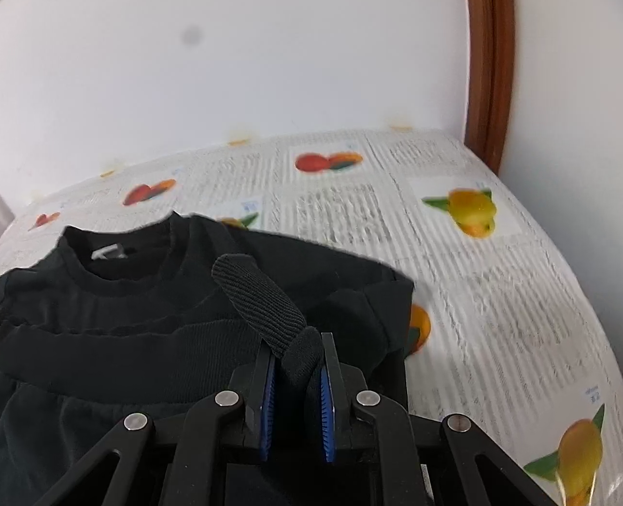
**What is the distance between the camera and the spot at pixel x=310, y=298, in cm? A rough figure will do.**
Close to 19 centimetres.

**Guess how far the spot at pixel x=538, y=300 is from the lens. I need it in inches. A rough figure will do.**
The spot at pixel x=538, y=300 sits about 7 inches away.

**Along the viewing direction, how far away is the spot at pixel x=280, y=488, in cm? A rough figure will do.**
That's 10 centimetres.

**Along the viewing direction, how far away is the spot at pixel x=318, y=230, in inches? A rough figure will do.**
The depth is 10 inches.

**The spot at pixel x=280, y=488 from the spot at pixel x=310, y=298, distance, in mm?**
About 119 millimetres apart.

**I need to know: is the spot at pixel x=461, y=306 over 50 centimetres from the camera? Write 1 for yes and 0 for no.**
0

